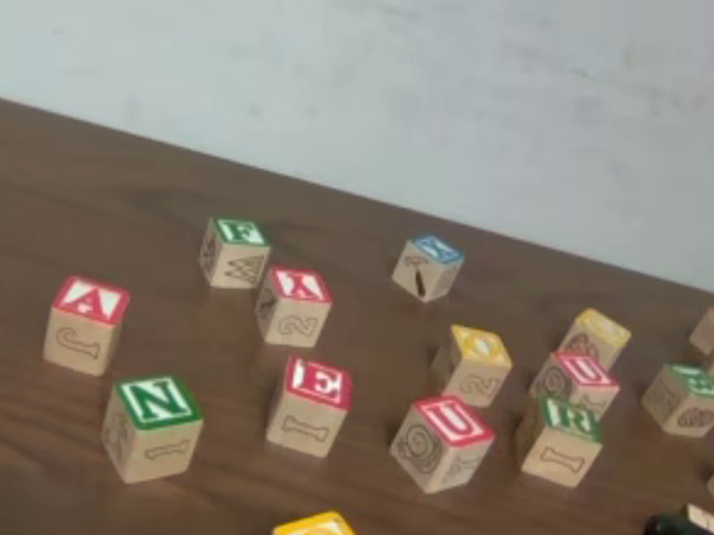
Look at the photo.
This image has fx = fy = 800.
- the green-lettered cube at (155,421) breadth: 4.0 centimetres
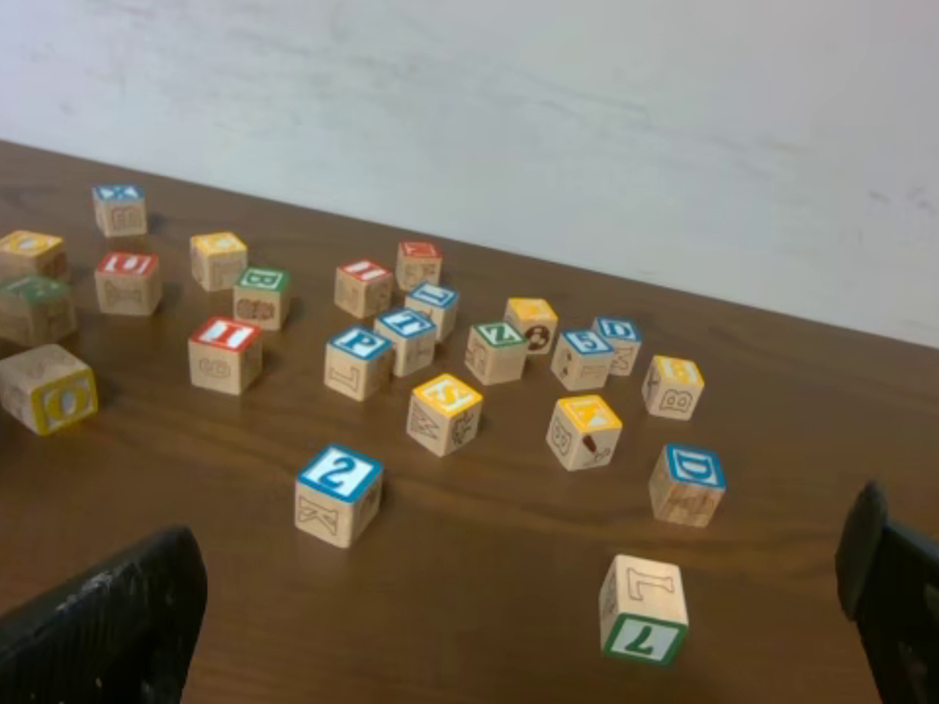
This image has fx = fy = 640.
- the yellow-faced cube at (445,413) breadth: 4.4 centimetres
